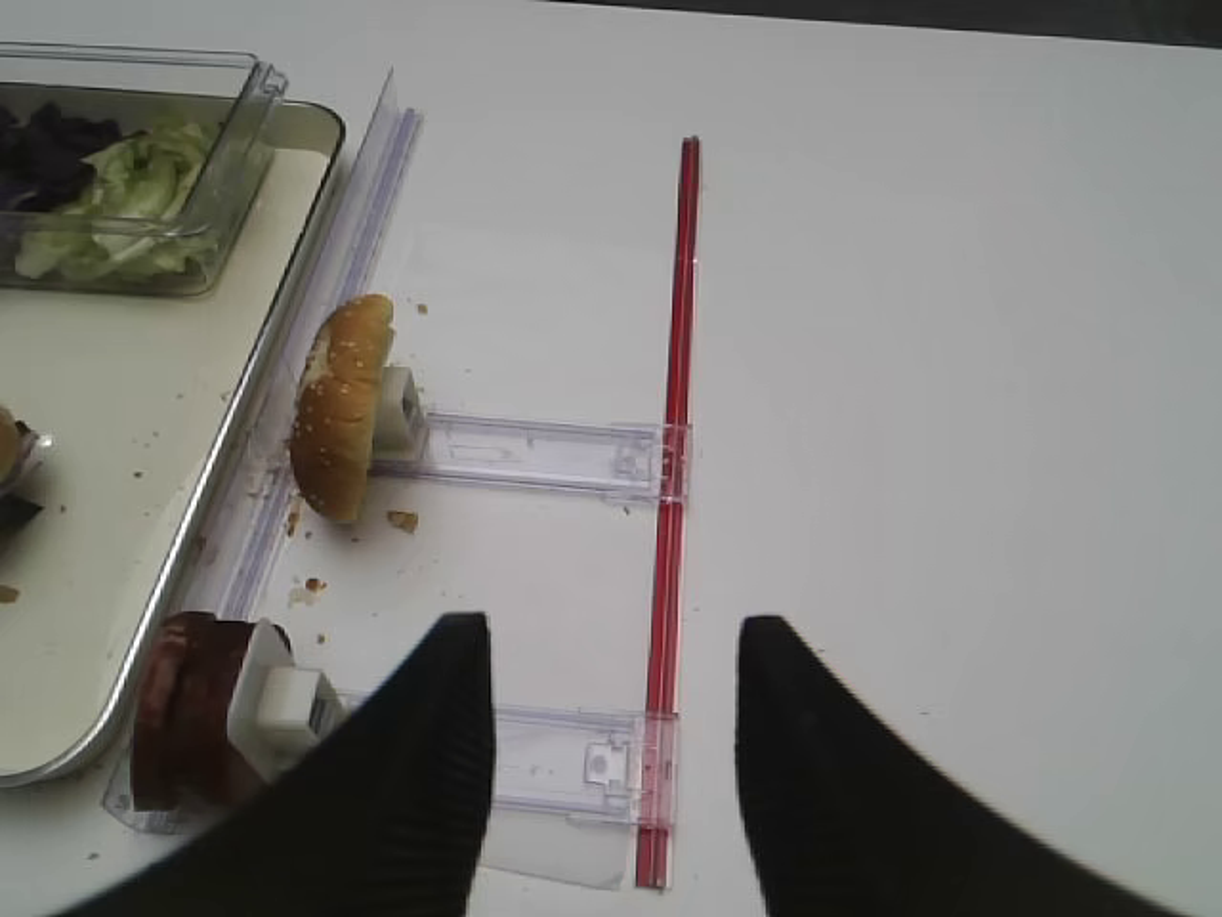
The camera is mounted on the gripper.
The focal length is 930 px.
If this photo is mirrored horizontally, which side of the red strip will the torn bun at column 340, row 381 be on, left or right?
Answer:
right
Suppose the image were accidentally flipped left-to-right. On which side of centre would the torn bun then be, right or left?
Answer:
right
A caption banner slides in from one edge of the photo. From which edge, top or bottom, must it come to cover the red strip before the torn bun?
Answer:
bottom
